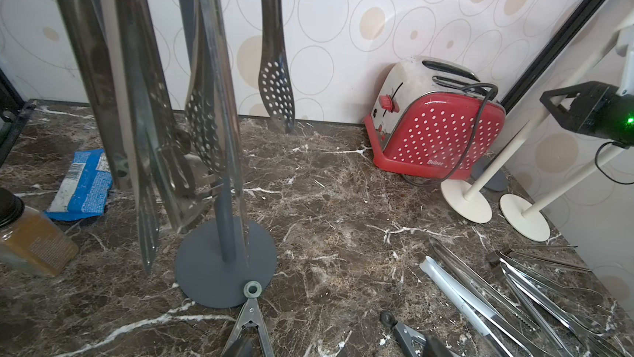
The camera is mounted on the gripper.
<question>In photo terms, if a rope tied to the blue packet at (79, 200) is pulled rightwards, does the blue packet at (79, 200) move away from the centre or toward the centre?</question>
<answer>Toward the centre</answer>
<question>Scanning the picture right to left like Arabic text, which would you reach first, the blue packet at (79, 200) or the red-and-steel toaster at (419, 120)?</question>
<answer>The red-and-steel toaster</answer>
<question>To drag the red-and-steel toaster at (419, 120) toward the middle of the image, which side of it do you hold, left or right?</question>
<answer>Left</answer>
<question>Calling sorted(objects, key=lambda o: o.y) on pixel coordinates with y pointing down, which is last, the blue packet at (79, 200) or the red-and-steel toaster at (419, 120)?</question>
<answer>The blue packet</answer>
